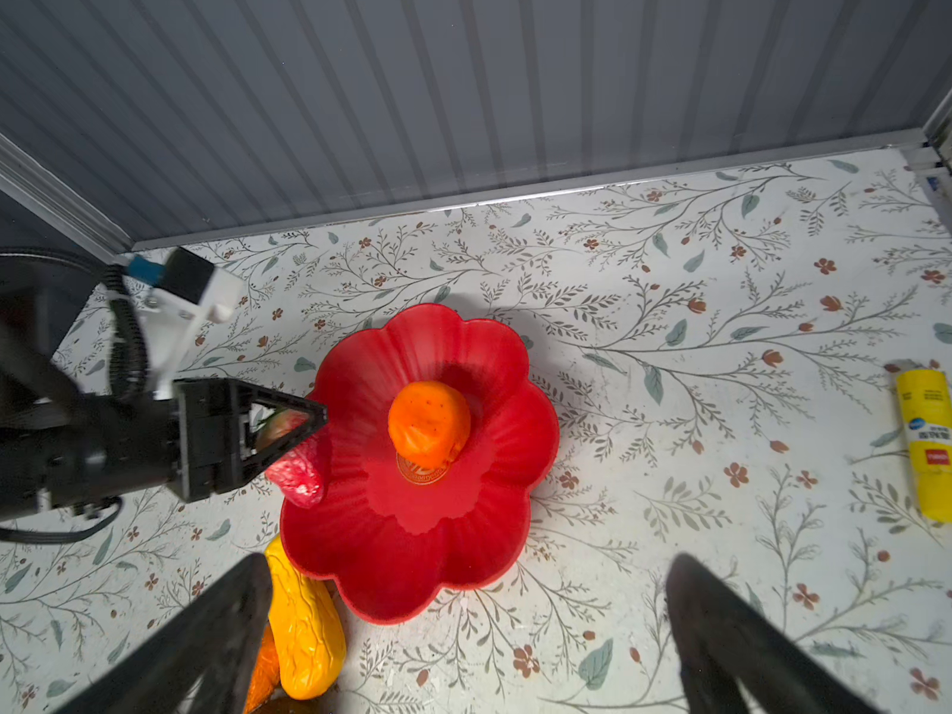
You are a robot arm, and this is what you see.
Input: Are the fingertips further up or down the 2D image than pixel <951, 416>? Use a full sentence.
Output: In the 2D image, the fingertips appear further down.
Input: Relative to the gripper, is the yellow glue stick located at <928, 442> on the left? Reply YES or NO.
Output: NO
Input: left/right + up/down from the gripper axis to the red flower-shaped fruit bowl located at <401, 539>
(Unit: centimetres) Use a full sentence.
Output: To line the gripper up with the red flower-shaped fruit bowl located at <401, 539> in its own frame, it should move 5.8 centimetres left and 20.8 centimetres down.
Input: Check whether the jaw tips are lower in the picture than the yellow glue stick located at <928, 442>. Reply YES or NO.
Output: YES.
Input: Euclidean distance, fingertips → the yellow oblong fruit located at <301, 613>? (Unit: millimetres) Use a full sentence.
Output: The straight-line distance between the gripper tips and the yellow oblong fruit located at <301, 613> is 283 millimetres.
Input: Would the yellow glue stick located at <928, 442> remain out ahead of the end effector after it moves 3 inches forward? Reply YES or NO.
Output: YES
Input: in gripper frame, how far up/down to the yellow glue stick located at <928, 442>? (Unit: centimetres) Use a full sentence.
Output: The up/down offset of the yellow glue stick located at <928, 442> from the tool axis, in gripper coordinates, is 8.9 centimetres down.
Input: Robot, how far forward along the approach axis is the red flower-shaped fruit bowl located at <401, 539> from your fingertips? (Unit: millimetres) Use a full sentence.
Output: For the fingertips to be even with the red flower-shaped fruit bowl located at <401, 539>, the arm must advance 181 millimetres.
